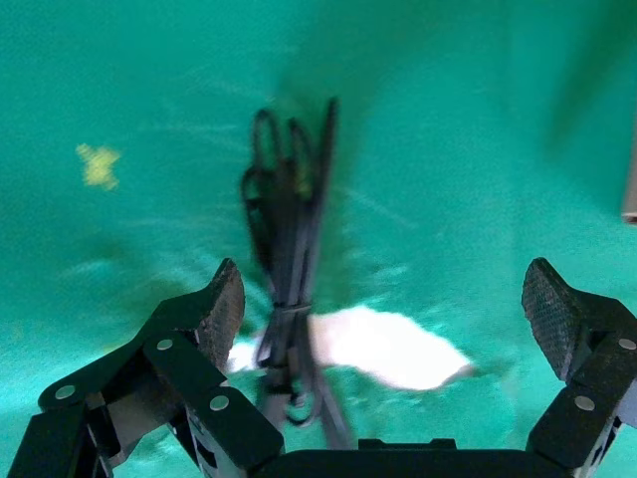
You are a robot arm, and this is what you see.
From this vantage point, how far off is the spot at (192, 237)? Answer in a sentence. The spot at (192, 237) sits about 0.170 m away.
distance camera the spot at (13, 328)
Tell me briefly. Estimated at 0.164 m.
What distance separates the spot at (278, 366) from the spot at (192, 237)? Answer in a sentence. My estimate is 0.060 m.
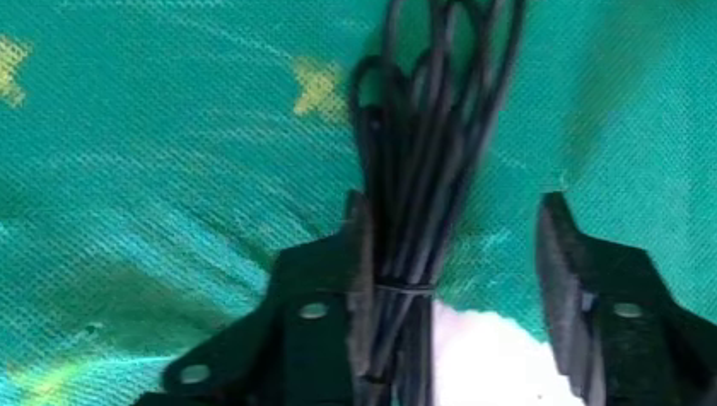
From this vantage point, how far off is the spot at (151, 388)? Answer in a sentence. The spot at (151, 388) sits about 0.177 m away.
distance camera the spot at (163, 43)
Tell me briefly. Estimated at 0.171 m.
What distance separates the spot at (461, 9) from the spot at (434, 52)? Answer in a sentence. My estimate is 0.015 m.
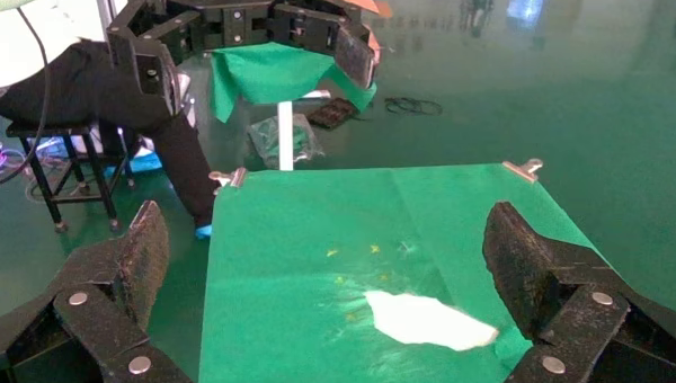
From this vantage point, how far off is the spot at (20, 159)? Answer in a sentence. The spot at (20, 159) sits about 2.146 m away.
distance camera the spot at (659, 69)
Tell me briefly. Estimated at 3.136 m.
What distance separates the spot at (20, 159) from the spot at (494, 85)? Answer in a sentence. My estimate is 2.515 m.
